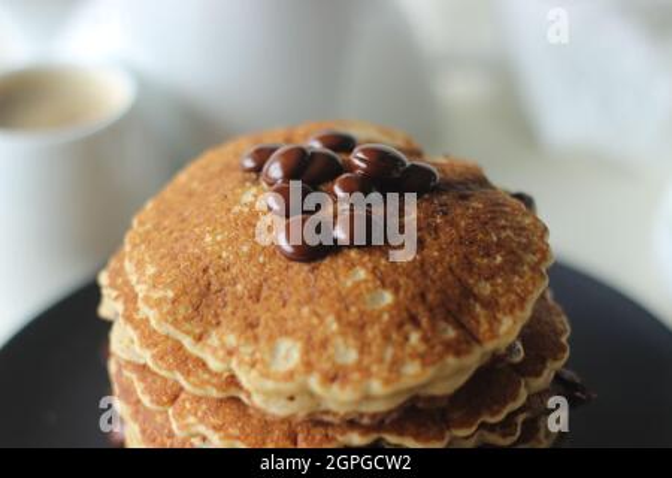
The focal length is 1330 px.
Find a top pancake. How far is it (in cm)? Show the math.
Position in the image: (341, 293)
Edge pixels: (103, 275), (538, 293)
Apparent size = √((538 − 103)² + (293 − 275)²) = 435 px
Actual size ≈ 10.1 cm
Distance = focal length × actual size ÷ apparent size = 1330 × 10.1 ÷ 435 = 30.9 cm
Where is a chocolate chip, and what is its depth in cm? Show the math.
Position in the image: (378, 162)
Edge pixels: (350, 159), (406, 165)
Apparent size = √((406 − 350)² + (165 − 159)²) = 56 px
Actual size ≈ 1.4 cm
Distance = focal length × actual size ÷ apparent size = 1330 × 1.4 ÷ 56 = 33.2 cm
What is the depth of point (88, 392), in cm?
37.7
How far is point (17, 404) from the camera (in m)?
0.365
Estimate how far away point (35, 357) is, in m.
0.379
